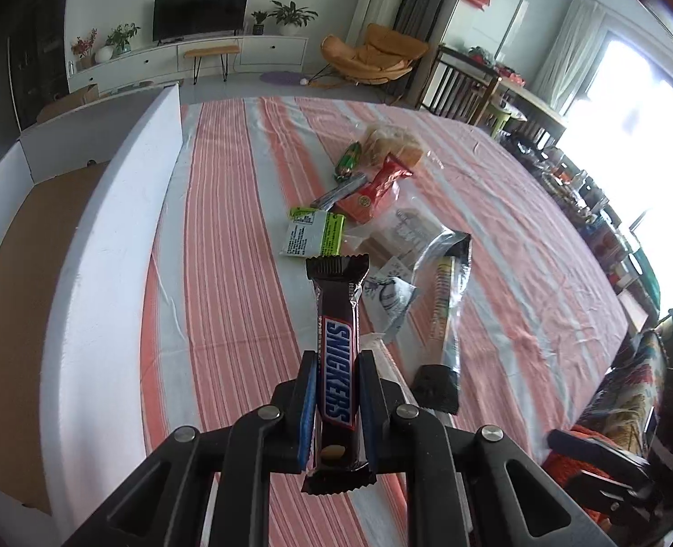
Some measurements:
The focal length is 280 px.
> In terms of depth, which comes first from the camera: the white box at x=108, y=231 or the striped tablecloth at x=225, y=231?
The white box.
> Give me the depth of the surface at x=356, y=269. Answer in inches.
5.3 inches.
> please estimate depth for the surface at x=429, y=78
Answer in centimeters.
195.4 centimeters.
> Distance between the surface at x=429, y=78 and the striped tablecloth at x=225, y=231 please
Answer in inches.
102.1 inches.
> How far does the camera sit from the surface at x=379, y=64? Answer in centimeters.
160.8 centimeters.
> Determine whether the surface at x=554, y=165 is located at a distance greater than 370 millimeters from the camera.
Yes.
